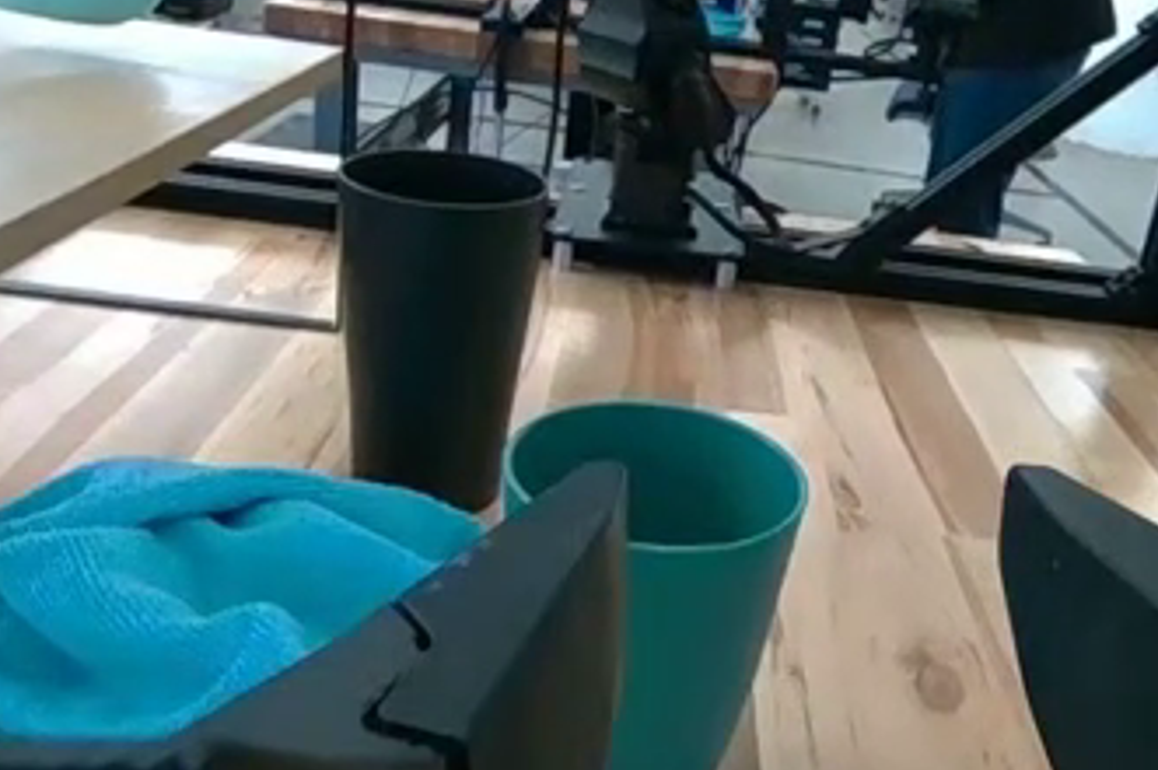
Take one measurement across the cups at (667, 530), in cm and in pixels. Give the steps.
Real size: about 10.0 cm
Endpoints: (632, 400), (727, 751)
Apparent size = sqrt((727 - 632)^2 + (751 - 400)^2) = 364 px
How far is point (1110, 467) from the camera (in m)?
0.57
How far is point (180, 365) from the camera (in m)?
0.53
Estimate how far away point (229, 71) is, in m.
0.45
